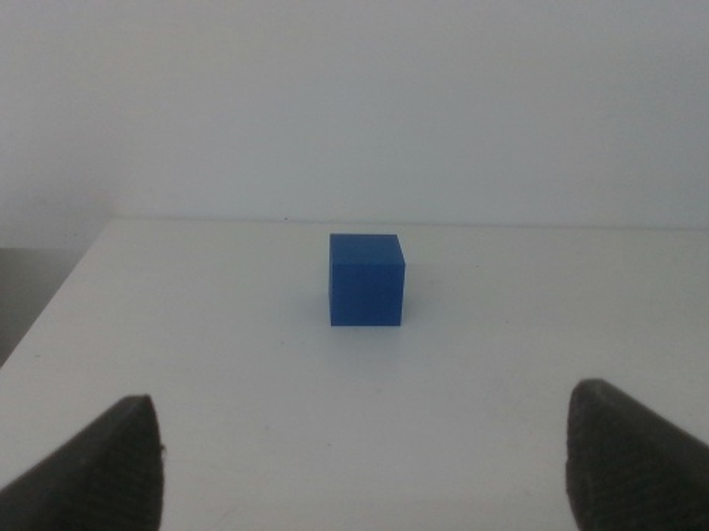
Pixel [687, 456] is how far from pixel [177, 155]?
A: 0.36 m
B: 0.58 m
B
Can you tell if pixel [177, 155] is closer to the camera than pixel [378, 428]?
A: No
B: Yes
A
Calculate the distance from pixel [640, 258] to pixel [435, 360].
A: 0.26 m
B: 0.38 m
A
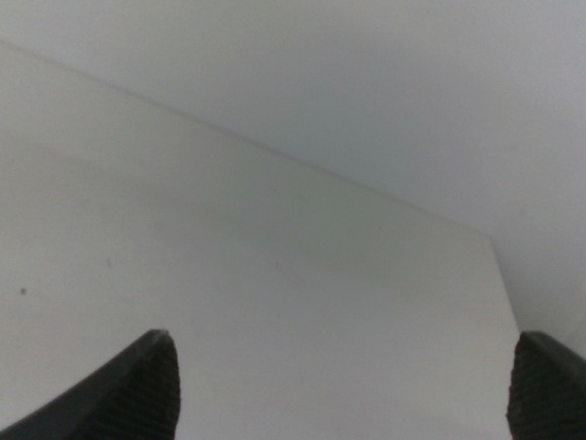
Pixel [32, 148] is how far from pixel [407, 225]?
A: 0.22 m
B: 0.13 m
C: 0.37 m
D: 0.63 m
C
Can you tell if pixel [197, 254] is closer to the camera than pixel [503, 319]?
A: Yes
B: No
A
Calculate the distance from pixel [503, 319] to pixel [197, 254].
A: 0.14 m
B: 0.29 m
B
